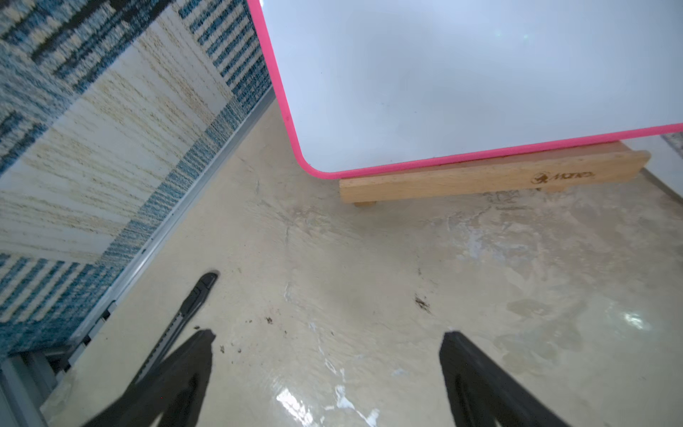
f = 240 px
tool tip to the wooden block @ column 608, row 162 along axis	8.3 cm.
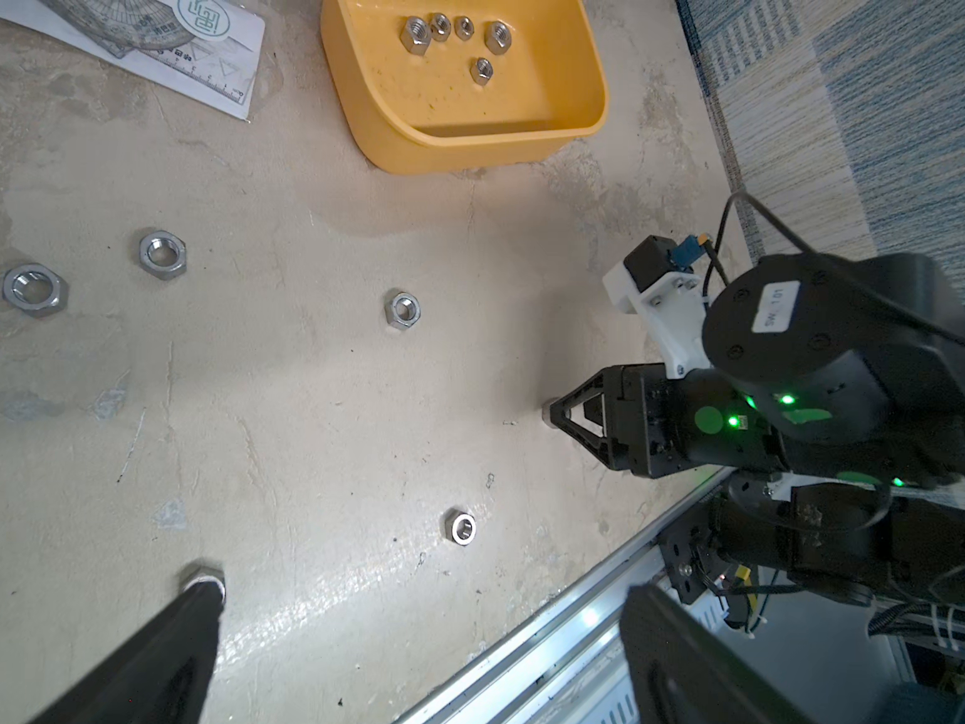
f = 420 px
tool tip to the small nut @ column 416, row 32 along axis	37.7 cm.
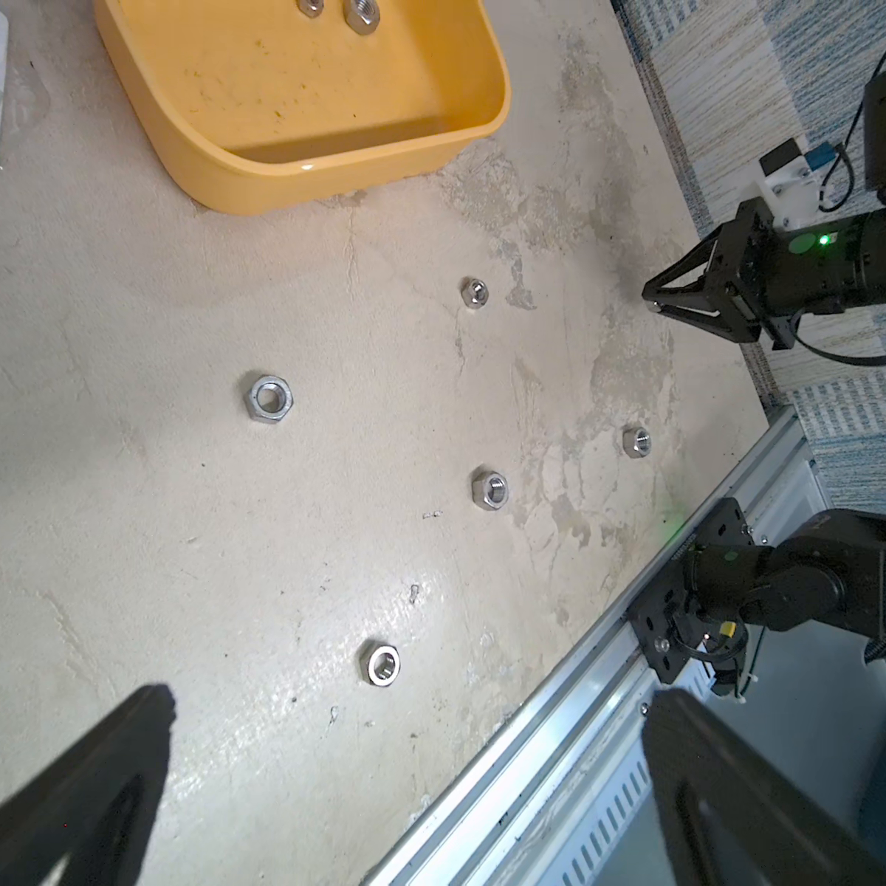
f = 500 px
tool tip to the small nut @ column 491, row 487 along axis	24.1 cm.
